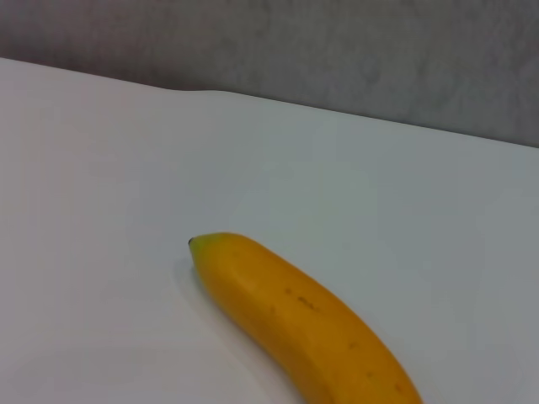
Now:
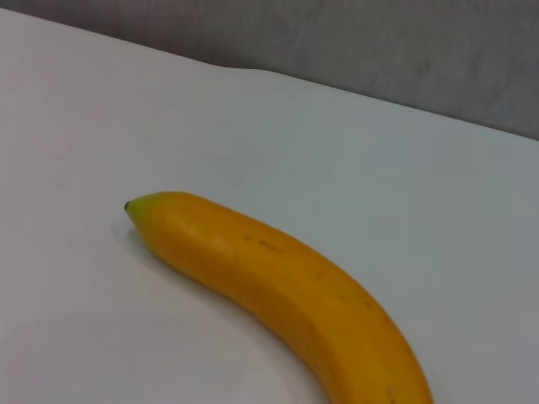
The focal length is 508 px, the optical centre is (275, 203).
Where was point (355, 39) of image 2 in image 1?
[304, 55]
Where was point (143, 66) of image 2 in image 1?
[96, 96]
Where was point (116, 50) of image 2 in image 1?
[69, 82]
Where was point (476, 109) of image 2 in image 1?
[427, 114]
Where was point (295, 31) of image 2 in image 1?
[245, 51]
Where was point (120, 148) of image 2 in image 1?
[71, 181]
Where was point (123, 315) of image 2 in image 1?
[73, 350]
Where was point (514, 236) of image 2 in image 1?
[467, 236]
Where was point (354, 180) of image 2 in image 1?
[309, 193]
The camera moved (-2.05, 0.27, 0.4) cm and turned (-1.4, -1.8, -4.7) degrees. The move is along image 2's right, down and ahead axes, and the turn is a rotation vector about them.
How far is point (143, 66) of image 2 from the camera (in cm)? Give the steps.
Match in image 1: (96, 96)
Lens distortion: small
With the camera's turn undone = (96, 96) rotated by (1.4, 1.8, 4.7) degrees = (123, 71)
Shift in x = 123 - 143 = -20 px
Pixels from centre = 123 - 275 = -152 px
Depth = (focal length * move right - pixels from centre * move ahead) / shift = (508 * (-2.05) - (-152) * 0.4) / (-20) = (-1041.4 - (-60.8)) / (-20) = -980.6 / (-20) = 49.0 cm
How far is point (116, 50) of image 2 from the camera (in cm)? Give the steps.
Match in image 1: (69, 82)
Lens distortion: small
With the camera's turn undone = (69, 82) rotated by (1.4, 1.8, 4.7) degrees = (97, 55)
Shift in x = 97 - 116 = -19 px
Pixels from centre = 97 - 275 = -178 px
Depth = (focal length * move right - pixels from centre * move ahead) / shift = (508 * (-2.05) - (-178) * 0.4) / (-19) = (-1041.4 - (-71.2)) / (-19) = -970.2 / (-19) = 51.1 cm
